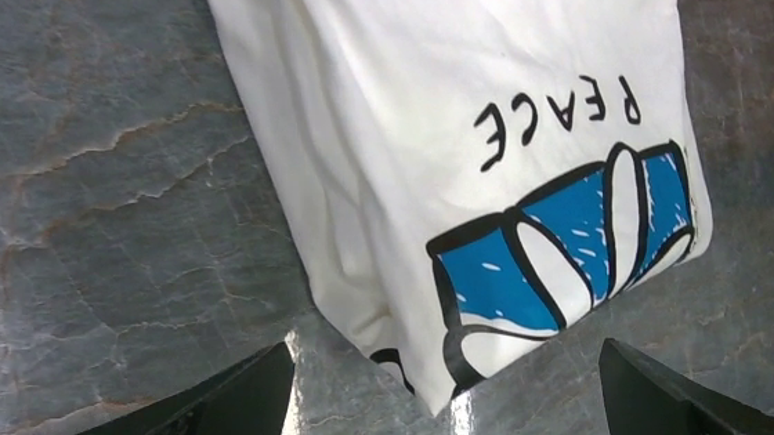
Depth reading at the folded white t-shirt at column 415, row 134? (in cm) 20.9 cm
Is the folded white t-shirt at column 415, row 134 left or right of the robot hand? left
